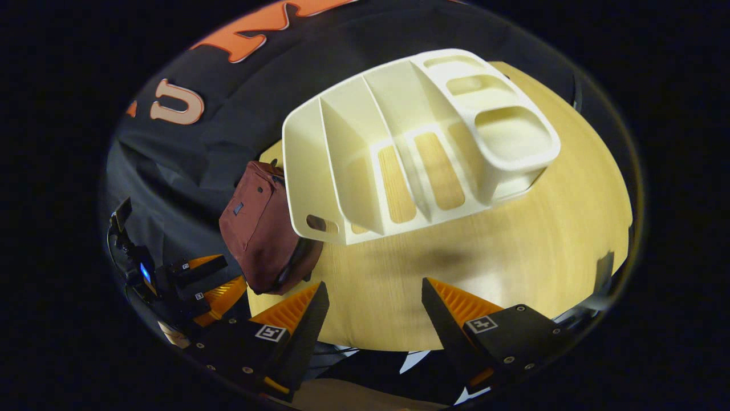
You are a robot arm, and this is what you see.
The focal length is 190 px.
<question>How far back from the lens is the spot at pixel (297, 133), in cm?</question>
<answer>Depth: 27.0 cm.</answer>
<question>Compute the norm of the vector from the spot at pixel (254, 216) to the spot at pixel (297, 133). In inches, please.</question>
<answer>It comes to 9.2 in.</answer>
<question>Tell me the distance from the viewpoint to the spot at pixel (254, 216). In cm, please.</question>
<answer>About 35.9 cm from the camera.</answer>
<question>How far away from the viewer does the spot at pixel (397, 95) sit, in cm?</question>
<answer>23.3 cm.</answer>
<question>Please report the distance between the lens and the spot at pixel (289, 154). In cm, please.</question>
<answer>Maybe 24.4 cm.</answer>
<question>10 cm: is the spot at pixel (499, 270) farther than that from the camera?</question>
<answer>yes</answer>
